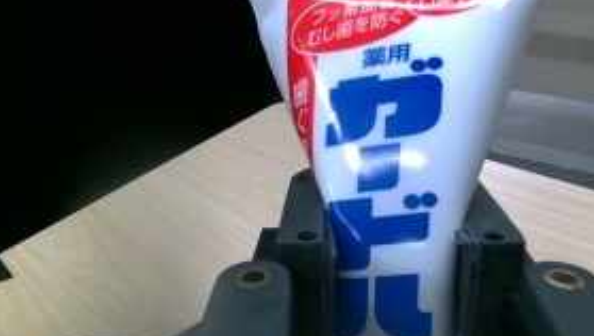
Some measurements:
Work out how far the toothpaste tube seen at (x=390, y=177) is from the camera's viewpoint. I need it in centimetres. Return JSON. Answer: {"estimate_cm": 7.8}
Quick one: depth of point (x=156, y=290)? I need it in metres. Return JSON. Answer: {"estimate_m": 0.421}
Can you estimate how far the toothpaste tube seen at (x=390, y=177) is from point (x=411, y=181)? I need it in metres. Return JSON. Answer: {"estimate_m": 0.004}
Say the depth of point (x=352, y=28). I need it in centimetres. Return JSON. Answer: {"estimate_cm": 7.4}
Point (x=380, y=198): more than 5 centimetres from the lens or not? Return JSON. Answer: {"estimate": true}
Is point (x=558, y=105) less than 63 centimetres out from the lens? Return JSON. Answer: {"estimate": false}
